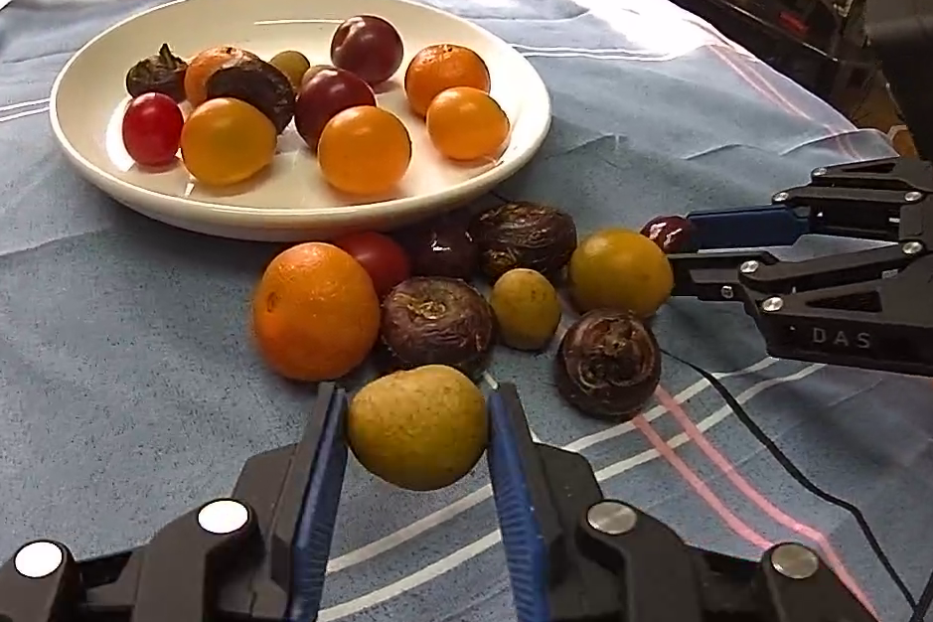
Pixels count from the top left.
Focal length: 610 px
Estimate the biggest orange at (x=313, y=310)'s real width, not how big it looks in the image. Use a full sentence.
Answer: The real-world width of the biggest orange at (x=313, y=310) is close to 39 mm.
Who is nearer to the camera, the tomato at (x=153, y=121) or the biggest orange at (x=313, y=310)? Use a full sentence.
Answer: Between the tomato at (x=153, y=121) and the biggest orange at (x=313, y=310), the lens is nearest to the biggest orange.
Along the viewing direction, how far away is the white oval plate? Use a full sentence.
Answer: Looking through the camera, the white oval plate is about 280 mm away.
